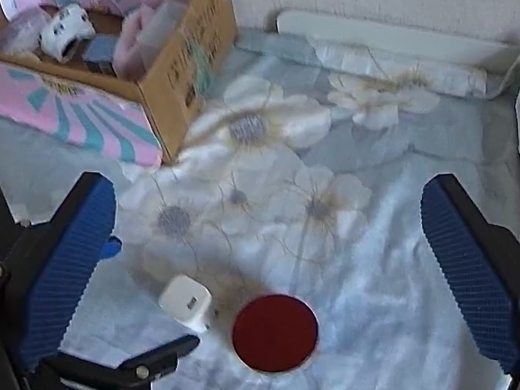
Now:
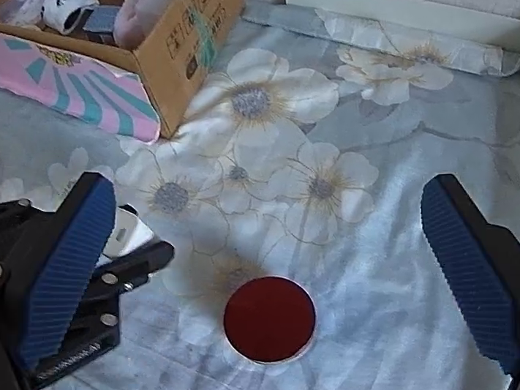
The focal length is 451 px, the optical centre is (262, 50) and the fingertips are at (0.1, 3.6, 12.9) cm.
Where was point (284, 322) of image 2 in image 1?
[288, 335]
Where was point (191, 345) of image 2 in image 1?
[199, 360]
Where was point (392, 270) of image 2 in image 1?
[388, 283]
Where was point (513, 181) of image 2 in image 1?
[499, 197]
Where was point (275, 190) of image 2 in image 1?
[274, 212]
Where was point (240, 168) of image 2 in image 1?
[240, 192]
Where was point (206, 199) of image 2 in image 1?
[208, 221]
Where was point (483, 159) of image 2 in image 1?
[470, 178]
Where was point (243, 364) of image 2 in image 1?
[251, 376]
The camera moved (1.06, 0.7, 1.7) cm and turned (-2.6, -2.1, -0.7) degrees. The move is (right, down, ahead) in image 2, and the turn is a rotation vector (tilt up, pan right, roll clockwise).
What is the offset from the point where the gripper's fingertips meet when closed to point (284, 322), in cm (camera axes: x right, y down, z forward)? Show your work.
Match in image 1: (288, 335)
Lens distortion: too large to triangulate
Depth: about 21.9 cm
Right of the camera: about 1.2 cm
Down from the camera: about 15.2 cm
From the fingertips = (right, down, depth) - fingertips = (1.2, 15.2, 21.9) - (0.1, 3.6, 12.9) = (1.1, 11.6, 9.0) cm
Between the fingers? no
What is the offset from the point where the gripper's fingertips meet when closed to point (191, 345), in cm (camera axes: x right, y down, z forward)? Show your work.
Match in image 1: (199, 360)
Lens distortion: large, but it mostly cancels out here
Corrected for the turn = (199, 360) rotated by (2.6, 2.1, 0.7) degrees = (214, 329)
Shift in x = 214 - 191 = 23 px
Pixels from centre = 214 - 262 = -48 px
Depth = (focal length * move right - pixels from centre * move ahead) / shift = (451 * 1.06 - (-48) * 1.7) / 23 = (478.06 - (-81.6)) / 23 = 559.66 / 23 = 24.3 cm
Right of the camera: about -4.6 cm
Down from the camera: about 19.0 cm
From the fingertips = (right, down, depth) - fingertips = (-4.6, 19.0, 24.3) - (0.1, 3.6, 12.9) = (-4.7, 15.4, 11.4) cm
Between the fingers? no
